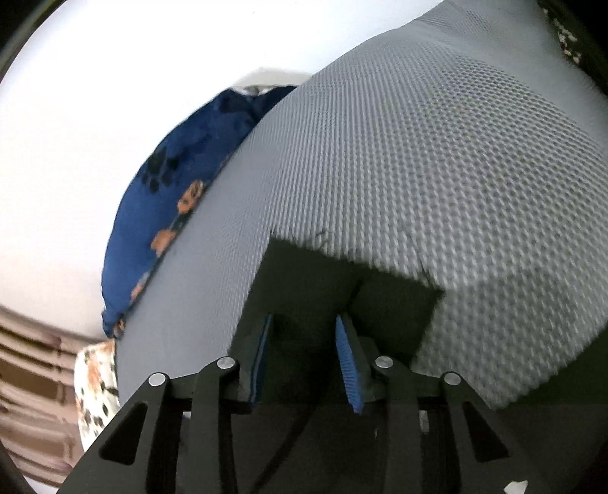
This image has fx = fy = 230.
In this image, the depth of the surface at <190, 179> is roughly 11 in.
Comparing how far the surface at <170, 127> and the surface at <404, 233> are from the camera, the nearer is the surface at <404, 233>.
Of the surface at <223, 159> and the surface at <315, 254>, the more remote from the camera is the surface at <223, 159>.
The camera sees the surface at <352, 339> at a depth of 4 in.
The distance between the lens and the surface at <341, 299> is 5 in.
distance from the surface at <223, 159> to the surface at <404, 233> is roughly 10 in
